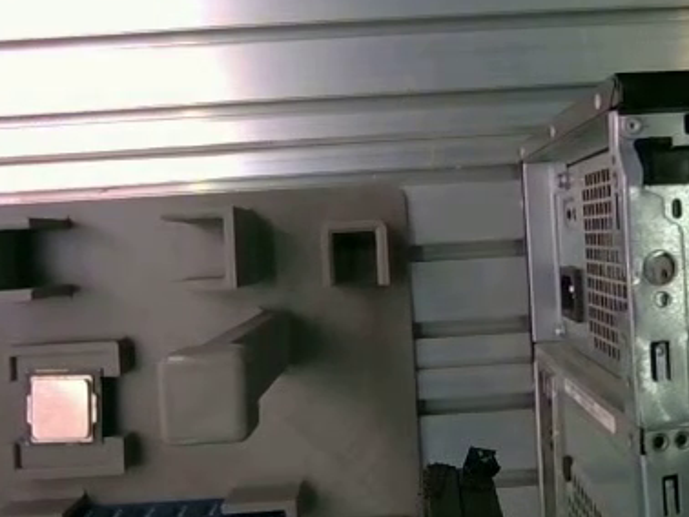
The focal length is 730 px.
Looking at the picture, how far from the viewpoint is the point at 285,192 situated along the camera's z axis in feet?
1.238

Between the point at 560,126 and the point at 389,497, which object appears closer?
the point at 560,126

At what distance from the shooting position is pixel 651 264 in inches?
7.86

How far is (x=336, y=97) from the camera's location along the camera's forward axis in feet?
1.238

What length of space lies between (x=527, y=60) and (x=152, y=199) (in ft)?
0.682

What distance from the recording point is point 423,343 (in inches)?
14.86

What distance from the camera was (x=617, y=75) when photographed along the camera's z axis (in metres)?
0.199

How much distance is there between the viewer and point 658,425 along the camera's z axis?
201 mm

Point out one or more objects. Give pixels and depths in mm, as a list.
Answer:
- tray (327,405): 376 mm
- cpu (61,405): 371 mm

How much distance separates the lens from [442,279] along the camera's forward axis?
37.6 cm

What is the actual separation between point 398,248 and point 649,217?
0.183m

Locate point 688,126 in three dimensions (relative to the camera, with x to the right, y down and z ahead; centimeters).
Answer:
(10.0, -3.8, 20.1)

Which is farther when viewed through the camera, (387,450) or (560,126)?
(387,450)

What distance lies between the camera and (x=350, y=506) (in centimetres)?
37.6

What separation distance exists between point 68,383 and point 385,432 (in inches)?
6.24

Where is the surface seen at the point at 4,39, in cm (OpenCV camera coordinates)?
(-17.9, -11.6, 39.0)

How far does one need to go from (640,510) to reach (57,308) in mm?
297

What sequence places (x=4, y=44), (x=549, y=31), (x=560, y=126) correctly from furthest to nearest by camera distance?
(x=4, y=44), (x=549, y=31), (x=560, y=126)
